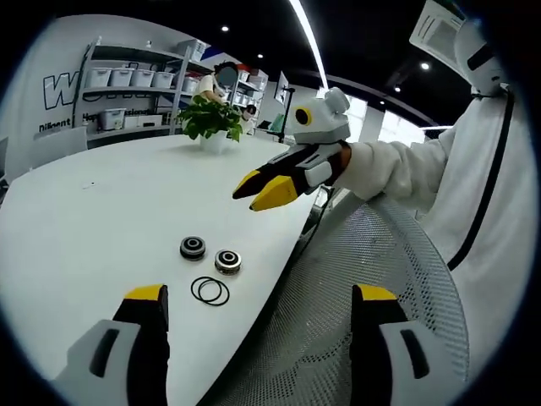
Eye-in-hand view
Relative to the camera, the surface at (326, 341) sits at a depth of 13.7 cm.
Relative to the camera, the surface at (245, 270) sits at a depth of 27.8 cm.
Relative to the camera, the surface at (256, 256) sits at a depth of 31.3 cm.
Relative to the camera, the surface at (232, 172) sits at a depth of 68.1 cm.
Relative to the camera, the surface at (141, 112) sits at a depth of 206.3 cm.
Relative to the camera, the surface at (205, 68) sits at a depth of 221.3 cm.
